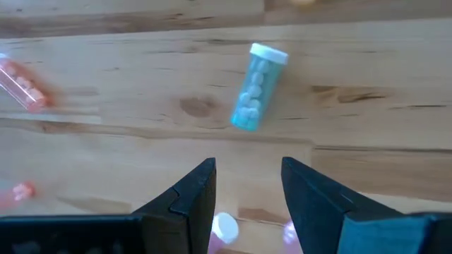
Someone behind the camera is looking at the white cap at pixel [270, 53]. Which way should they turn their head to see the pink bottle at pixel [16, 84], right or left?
left
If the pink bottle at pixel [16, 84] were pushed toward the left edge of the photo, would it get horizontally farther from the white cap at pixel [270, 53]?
yes
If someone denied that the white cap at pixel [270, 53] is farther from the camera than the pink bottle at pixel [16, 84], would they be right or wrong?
right
